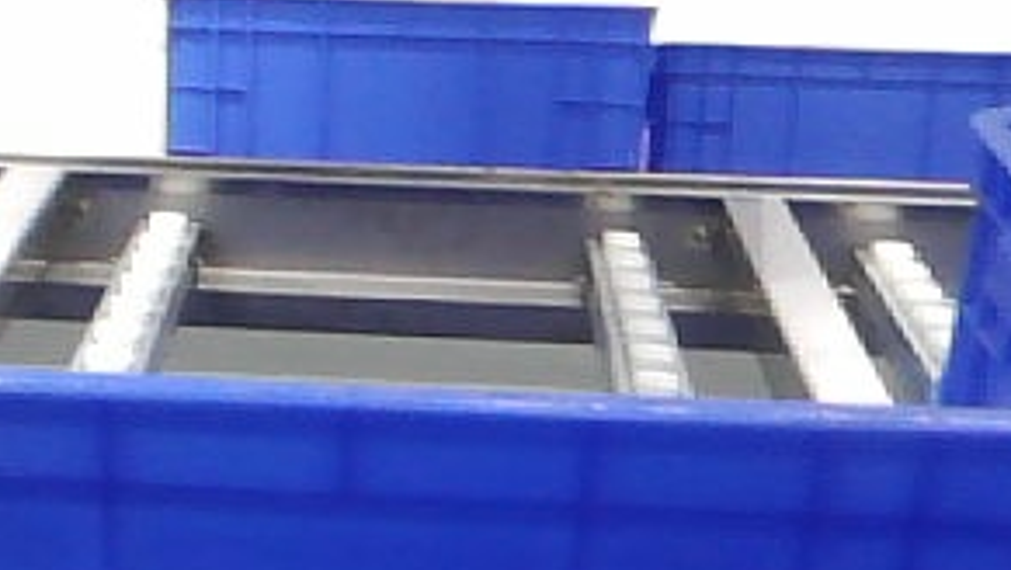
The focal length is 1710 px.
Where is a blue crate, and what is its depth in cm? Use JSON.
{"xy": [272, 74], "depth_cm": 150.5}
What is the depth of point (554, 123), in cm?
150.3
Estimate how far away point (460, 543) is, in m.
0.501
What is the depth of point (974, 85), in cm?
180.2
